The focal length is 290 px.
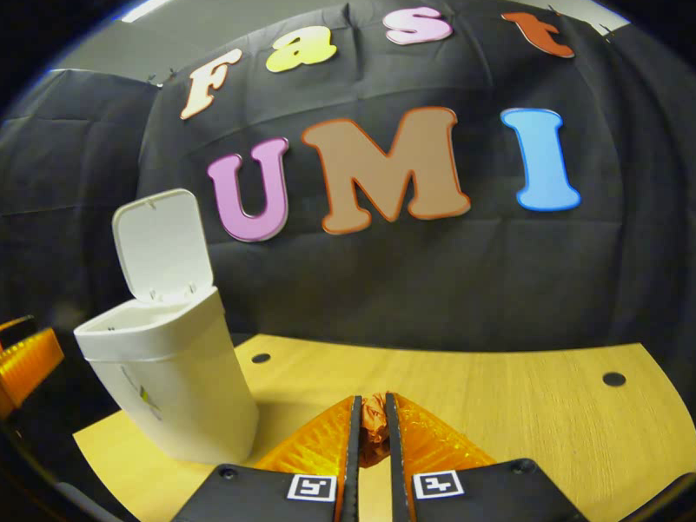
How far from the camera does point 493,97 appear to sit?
527 millimetres

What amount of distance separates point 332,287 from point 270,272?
7.48 inches

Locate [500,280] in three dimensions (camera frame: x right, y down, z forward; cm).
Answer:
(35.3, 4.2, 60.0)

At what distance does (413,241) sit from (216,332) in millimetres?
478

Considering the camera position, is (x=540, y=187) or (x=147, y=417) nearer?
(x=147, y=417)

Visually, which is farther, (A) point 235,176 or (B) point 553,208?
(A) point 235,176

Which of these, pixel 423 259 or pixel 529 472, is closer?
pixel 529 472

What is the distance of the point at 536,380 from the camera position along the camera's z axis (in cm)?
42.5

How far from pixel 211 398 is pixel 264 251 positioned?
53.8 centimetres

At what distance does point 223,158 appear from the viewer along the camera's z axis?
740 mm

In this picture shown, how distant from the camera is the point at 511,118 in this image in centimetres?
51.8

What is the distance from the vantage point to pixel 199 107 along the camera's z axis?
71.6 cm

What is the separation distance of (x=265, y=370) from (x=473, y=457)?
65.4cm

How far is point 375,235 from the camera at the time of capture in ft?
2.223

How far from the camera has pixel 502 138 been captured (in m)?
0.541

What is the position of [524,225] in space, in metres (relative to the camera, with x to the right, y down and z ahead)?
(0.393, -0.106, 0.558)

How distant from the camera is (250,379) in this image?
0.597 m
